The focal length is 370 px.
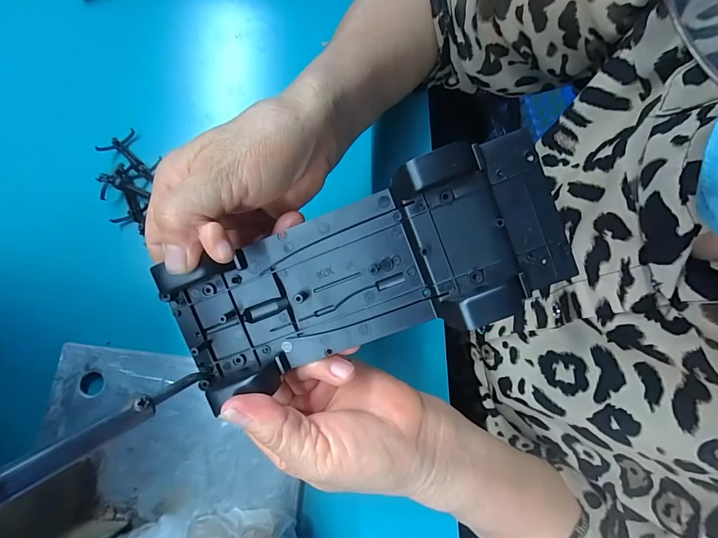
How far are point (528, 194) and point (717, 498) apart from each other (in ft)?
0.619

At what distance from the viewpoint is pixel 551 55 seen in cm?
26.2

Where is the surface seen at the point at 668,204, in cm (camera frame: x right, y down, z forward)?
(13.9, -2.9, 16.7)

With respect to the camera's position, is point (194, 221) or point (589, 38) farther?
point (589, 38)

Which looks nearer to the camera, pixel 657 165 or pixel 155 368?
pixel 657 165

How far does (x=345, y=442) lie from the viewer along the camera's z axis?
0.184 metres

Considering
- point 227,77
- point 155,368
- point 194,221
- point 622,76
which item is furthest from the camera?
point 227,77

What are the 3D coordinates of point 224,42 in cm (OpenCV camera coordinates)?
(-13.1, -22.1, 36.4)

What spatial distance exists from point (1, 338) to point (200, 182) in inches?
10.85

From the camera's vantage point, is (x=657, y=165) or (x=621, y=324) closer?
(x=657, y=165)

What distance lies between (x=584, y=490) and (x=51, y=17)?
0.642m

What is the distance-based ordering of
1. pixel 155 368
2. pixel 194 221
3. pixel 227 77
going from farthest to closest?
1. pixel 227 77
2. pixel 155 368
3. pixel 194 221

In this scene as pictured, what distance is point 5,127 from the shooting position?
38.7cm

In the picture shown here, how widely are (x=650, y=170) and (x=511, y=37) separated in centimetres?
15.2

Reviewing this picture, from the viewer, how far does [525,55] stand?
0.272 meters

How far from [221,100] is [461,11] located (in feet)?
0.730

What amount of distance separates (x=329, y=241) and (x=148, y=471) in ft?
0.765

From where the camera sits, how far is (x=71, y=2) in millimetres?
374

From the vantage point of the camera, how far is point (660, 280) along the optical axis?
185mm

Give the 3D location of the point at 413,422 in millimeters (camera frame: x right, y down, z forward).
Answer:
(30, 85, 205)

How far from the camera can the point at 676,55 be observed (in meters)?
0.189

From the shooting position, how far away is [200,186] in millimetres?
163

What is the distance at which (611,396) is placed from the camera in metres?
0.223
